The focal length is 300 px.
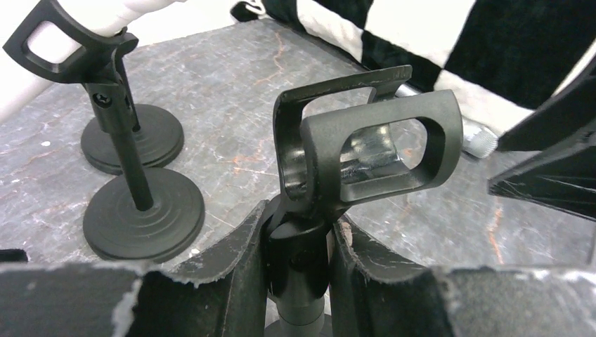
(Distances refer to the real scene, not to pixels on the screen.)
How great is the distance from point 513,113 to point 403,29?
20.7 centimetres

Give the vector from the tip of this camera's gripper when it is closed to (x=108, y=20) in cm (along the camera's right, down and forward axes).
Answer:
(-9.9, -9.6, 0.6)

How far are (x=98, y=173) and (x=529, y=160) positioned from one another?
1.348ft

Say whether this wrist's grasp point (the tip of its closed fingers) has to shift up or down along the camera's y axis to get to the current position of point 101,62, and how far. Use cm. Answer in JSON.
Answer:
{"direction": "up", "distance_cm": 8.3}

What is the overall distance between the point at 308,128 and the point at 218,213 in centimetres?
27.3

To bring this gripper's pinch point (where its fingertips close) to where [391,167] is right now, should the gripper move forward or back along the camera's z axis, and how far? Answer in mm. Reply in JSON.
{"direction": "back", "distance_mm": 47}

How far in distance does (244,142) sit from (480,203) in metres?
0.339

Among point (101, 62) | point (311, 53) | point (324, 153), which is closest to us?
point (324, 153)

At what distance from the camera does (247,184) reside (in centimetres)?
36.7

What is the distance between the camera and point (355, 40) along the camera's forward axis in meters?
0.538

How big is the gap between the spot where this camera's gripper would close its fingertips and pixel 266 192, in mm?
220

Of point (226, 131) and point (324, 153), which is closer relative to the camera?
point (324, 153)

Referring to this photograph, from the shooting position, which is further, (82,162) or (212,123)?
(212,123)

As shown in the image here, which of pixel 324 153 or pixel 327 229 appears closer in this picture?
pixel 324 153

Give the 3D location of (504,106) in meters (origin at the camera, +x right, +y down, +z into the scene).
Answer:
(0.296, -0.093, 0.443)

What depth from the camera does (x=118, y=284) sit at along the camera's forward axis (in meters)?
0.033

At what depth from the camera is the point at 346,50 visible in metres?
0.584

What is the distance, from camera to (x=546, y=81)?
1.332 ft

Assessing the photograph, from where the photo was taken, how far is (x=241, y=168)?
1.252ft

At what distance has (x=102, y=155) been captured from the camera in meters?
0.334

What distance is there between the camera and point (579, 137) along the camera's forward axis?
189 millimetres

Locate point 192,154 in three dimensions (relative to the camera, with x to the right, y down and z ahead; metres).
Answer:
(-0.138, -0.018, 0.380)

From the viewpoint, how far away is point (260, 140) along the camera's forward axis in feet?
1.376

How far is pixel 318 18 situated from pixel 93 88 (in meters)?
0.462

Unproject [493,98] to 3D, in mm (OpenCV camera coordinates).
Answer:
(280, -104, 444)

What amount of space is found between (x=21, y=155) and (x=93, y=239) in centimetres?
15.4

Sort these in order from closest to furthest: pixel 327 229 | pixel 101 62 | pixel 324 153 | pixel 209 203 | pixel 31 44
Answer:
pixel 324 153 < pixel 327 229 < pixel 31 44 < pixel 101 62 < pixel 209 203
